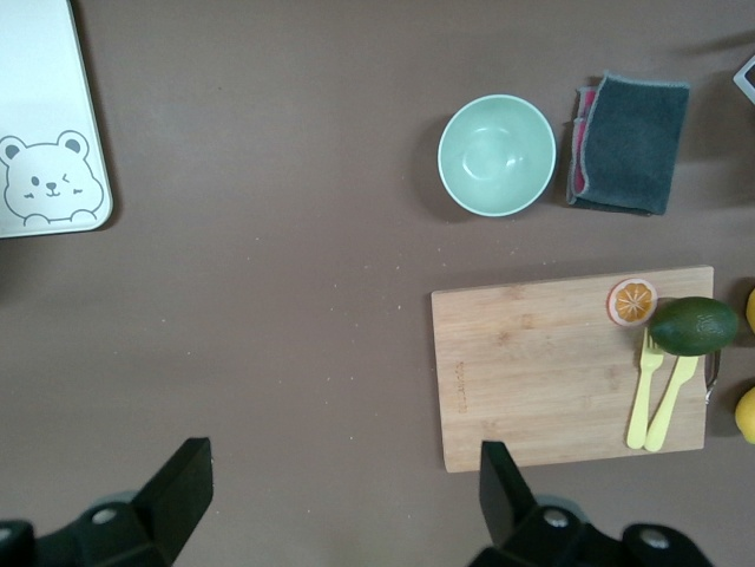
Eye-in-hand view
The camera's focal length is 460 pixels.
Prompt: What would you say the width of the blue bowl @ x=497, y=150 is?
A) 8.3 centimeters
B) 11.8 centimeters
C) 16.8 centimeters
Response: B)

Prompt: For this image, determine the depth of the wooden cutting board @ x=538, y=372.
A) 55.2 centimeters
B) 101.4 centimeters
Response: A)

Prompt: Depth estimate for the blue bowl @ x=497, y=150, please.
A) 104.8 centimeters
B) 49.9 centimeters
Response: B)

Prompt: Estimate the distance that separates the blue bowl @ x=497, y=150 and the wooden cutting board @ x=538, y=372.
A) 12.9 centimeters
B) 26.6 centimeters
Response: B)

